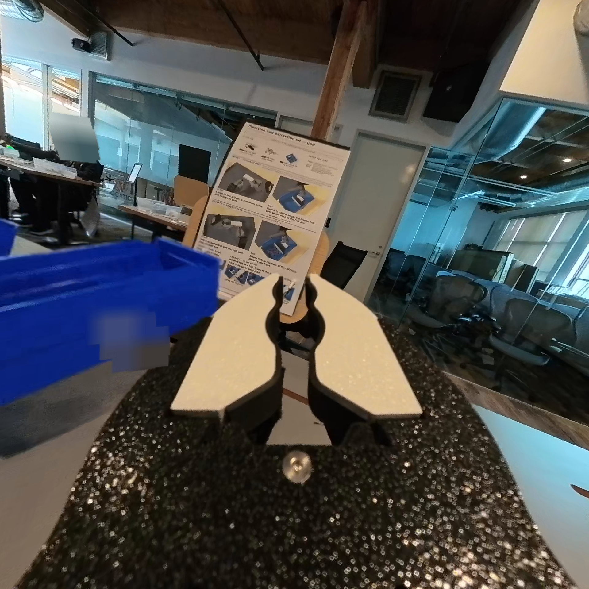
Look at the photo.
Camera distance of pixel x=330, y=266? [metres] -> Looks like 1.89 m.
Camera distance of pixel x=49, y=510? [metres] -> Looks like 0.28 m.
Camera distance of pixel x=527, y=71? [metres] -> Looks like 1.88 m.
